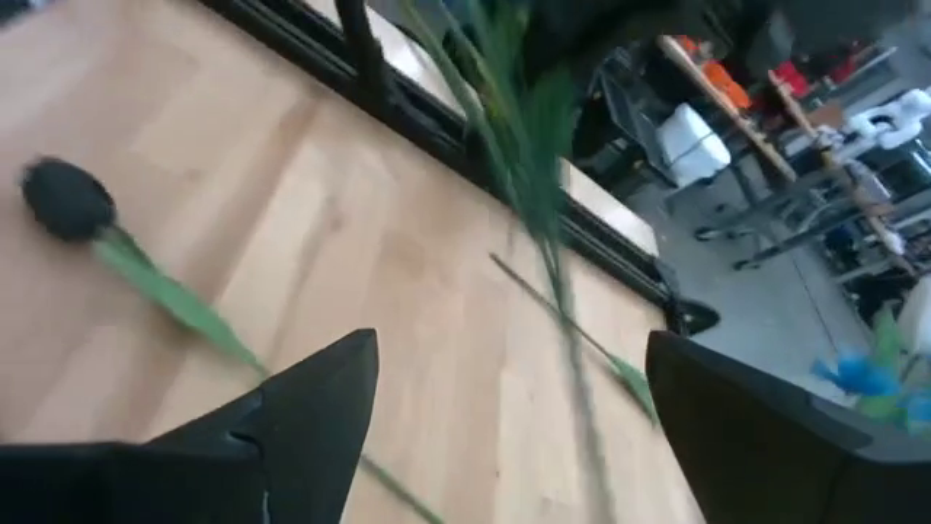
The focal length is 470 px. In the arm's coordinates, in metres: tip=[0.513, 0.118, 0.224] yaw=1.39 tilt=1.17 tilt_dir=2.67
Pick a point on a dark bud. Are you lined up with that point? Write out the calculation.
Dark bud: pixel (66, 197)
Going straight down, the gripper lands: below the image
Gap right in the image ≈ -0.146 m
Gap up in the image ≈ 0.131 m
Image right, in the arm's axes = (cos(yaw), sin(yaw)) = (cos(1.39), sin(1.39)) = (0.180, 0.984)
Image up, in the arm's axes = (-sin(yaw), cos(yaw)) = (-0.984, 0.180)
Move = gap right · image right + gap up · image up = -0.146 · (0.180, 0.984) + 0.131 · (-0.984, 0.180) = (-0.155, -0.120) m
Goal = tip + move = (0.513, 0.118) + (-0.155, -0.120) = (0.358, -0.002) m
Length of the move = √((-0.155)² + (-0.120)²) = 0.196 m
Lined up (within 0.02 m)? 0.196 ≥ 0.02, so no
